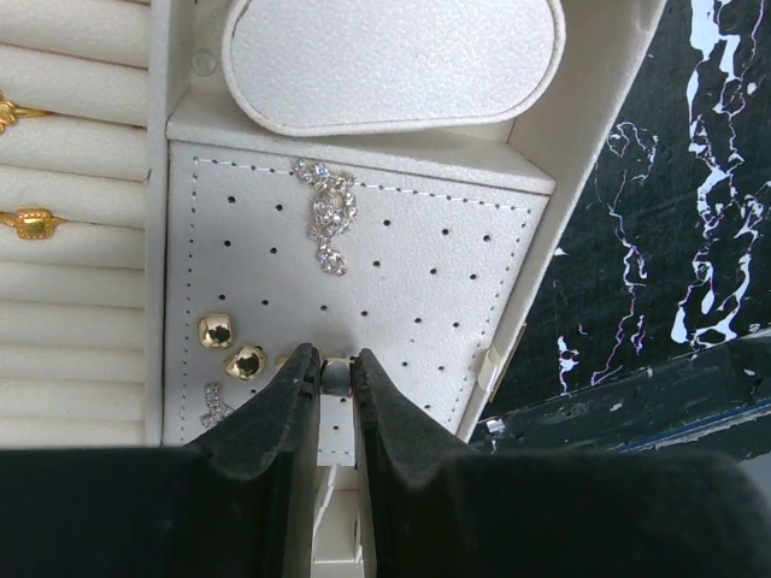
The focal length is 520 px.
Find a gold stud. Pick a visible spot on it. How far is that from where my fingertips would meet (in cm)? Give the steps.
Where the fingertips would meet: pixel (335, 356), depth ~ 14.9 cm
Gold stud: pixel (245, 364), depth ~ 15.4 cm
Forward = object depth - fingertip depth = 15.4 - 14.9 = 0.5 cm
Right of the fingertips ~ -2.7 cm
Down from the fingertips ~ 0.3 cm
Total distance = sqrt(forward**2 + right**2 + down**2) = sqrt(0.5**2 + (-2.7)**2 + 0.3**2) = 2.8 cm
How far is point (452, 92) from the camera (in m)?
0.112
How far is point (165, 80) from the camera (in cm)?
11.0
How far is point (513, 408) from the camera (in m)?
0.297
